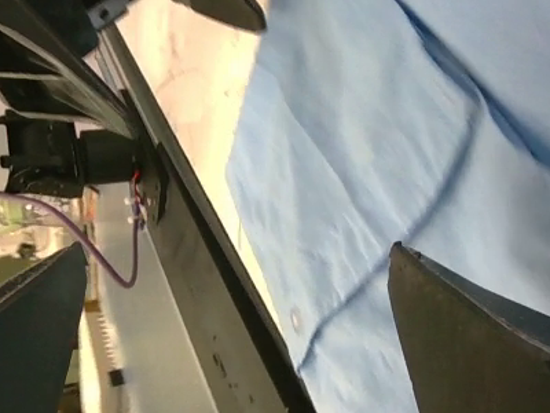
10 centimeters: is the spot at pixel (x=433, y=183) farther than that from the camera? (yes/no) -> yes
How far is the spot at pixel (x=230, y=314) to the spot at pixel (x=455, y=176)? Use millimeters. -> 259
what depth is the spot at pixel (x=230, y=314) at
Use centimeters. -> 41.6
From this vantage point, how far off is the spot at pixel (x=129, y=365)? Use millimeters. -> 843
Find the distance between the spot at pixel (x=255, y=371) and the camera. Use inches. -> 15.2
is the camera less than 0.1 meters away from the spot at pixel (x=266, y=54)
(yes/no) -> no
